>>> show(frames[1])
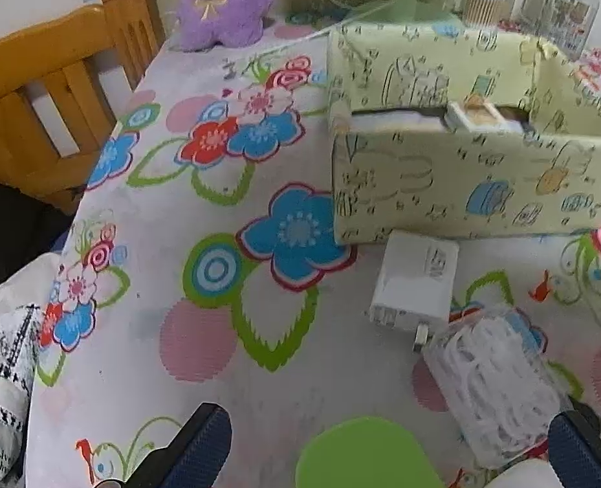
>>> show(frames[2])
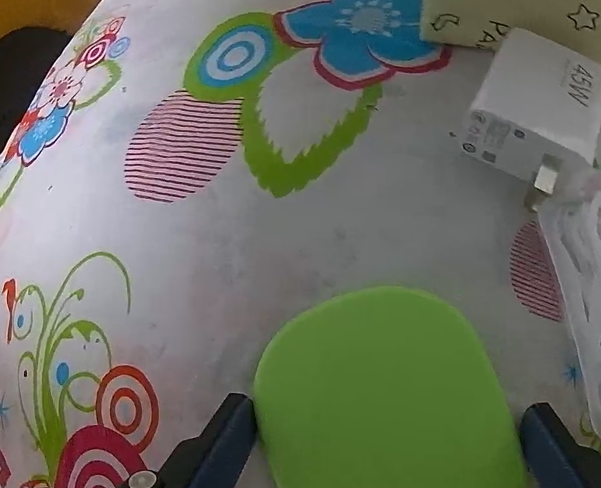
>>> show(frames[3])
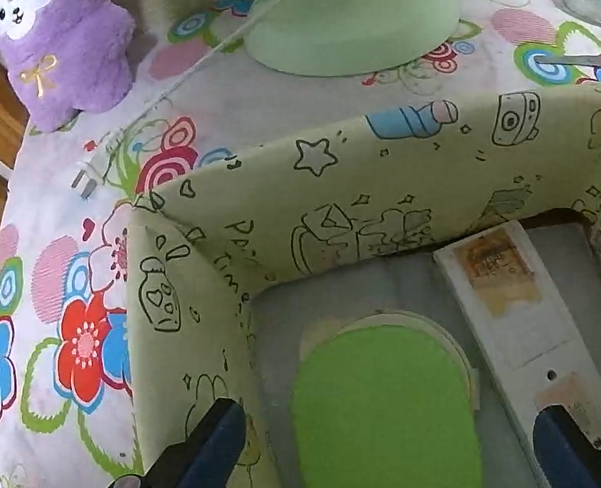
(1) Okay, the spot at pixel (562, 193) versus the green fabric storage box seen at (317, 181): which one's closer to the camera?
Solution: The green fabric storage box seen at (317, 181) is closer to the camera.
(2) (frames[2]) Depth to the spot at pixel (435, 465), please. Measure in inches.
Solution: That's 3.7 inches.
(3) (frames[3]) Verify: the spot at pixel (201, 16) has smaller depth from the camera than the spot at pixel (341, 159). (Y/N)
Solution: N
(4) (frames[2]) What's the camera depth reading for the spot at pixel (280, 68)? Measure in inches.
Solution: It's about 6.6 inches away.
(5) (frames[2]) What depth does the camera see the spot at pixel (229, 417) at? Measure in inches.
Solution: 3.9 inches or so.
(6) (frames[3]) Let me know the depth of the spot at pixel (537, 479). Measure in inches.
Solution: Approximately 4.8 inches.
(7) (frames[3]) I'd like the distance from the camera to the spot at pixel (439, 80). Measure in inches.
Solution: Somewhere near 9.4 inches.
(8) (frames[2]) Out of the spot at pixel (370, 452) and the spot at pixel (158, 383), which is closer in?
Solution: The nearer one is the spot at pixel (370, 452).
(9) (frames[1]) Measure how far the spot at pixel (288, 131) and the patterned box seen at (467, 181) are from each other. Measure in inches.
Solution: Approximately 7.6 inches.
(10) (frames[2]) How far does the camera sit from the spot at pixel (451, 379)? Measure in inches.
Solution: That's 3.9 inches.
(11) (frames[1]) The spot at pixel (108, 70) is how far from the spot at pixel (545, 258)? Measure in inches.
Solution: I get 27.6 inches.
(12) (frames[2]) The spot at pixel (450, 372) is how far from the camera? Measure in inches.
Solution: Around 4.0 inches.
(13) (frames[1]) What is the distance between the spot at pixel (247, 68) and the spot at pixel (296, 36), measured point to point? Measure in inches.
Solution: Estimated: 4.0 inches.
